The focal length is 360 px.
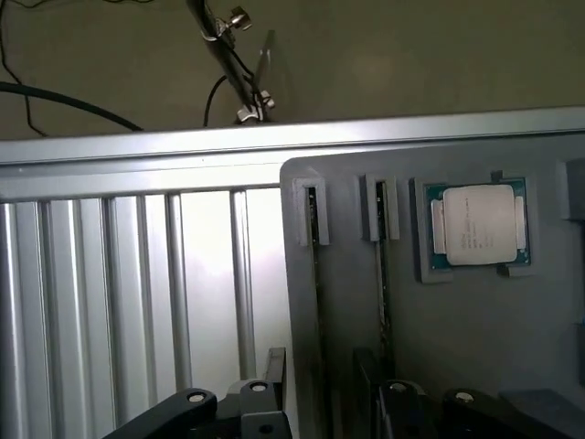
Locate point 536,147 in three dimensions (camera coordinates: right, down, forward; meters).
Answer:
(0.139, -0.043, 0.203)

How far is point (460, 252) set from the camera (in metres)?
0.191

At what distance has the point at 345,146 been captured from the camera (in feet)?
0.699

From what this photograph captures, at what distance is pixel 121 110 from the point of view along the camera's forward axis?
3.500 ft

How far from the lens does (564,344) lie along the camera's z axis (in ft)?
0.665

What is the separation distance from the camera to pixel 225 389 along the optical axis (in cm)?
21.3

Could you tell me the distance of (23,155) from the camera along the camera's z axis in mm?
214

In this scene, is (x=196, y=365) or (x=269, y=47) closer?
(x=196, y=365)

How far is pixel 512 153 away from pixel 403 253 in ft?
0.277

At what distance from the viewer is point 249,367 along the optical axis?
213 millimetres

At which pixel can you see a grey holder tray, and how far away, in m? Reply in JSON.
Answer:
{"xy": [475, 347], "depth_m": 0.204}

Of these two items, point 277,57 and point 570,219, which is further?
point 277,57

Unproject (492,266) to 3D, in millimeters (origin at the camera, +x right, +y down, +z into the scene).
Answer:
(114, 24, 203)

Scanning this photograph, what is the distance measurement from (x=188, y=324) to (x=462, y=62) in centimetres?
113.6

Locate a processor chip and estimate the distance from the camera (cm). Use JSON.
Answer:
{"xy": [477, 225], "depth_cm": 19.0}

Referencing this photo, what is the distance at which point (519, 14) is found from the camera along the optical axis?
1042 millimetres

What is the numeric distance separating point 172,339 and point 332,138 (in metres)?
0.152

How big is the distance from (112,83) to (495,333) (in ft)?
3.887
